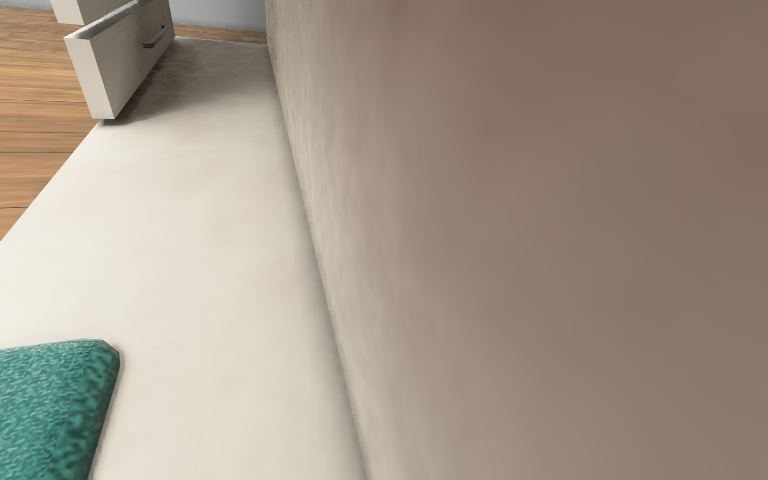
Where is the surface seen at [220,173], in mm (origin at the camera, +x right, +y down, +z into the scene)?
(-390, -159, 853)

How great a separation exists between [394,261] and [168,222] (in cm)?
60.3

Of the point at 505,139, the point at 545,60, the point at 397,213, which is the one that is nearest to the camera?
the point at 545,60

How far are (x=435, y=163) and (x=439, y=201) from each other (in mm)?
20

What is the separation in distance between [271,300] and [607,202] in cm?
54.0

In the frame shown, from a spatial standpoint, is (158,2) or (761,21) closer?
(761,21)

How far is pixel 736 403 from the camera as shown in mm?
70

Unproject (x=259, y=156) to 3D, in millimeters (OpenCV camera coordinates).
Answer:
(-331, -222, 949)

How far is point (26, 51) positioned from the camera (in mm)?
1528

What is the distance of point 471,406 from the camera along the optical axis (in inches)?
6.56

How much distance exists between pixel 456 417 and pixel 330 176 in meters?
0.349

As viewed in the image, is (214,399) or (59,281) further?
(59,281)

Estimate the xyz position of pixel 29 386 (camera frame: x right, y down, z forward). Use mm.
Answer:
(-375, 155, 378)

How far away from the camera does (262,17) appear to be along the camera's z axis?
100.33 inches

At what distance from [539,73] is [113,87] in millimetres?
1220

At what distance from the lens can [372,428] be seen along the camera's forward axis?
1.151 feet

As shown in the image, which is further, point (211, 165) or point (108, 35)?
point (108, 35)

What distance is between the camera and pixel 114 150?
87.0 centimetres

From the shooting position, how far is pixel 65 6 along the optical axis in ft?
2.633

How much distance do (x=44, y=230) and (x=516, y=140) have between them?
0.808 meters

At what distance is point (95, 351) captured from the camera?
0.429m

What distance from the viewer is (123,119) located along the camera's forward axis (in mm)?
1014

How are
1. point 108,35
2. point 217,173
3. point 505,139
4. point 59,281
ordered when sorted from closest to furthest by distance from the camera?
point 505,139, point 59,281, point 217,173, point 108,35
